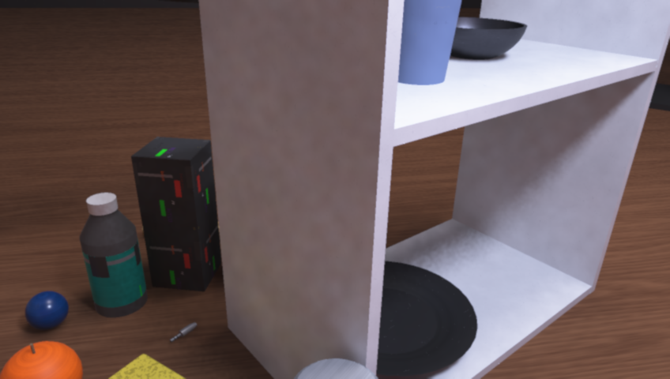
| depth order the ball near (47, 310) vs the bowl near (485, 39) - farther | The ball |
| direct distance the bowl near (485, 39)–the ball near (47, 310) | 533 mm |
| distance between the surface at (464, 242) and the surface at (552, 245) | 119 mm |
| measured depth of the plug near (185, 331) | 557 mm |
| camera range to the bottle near (112, 258) | 554 mm |
| point-to-point distance the plug near (185, 331)–the bottle near (112, 258) | 114 mm |
| the surface at (552, 245) distance from viewpoint | 671 mm |
